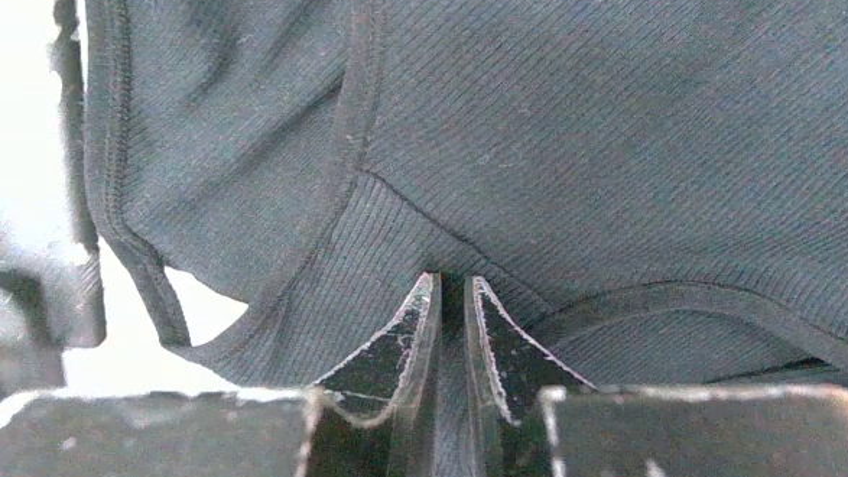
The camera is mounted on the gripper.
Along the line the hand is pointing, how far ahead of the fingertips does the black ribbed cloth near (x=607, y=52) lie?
I'd say 2.1 cm.
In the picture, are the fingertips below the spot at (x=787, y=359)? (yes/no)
No.
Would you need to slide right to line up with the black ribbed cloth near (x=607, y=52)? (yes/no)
Yes
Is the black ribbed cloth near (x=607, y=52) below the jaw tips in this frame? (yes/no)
No.
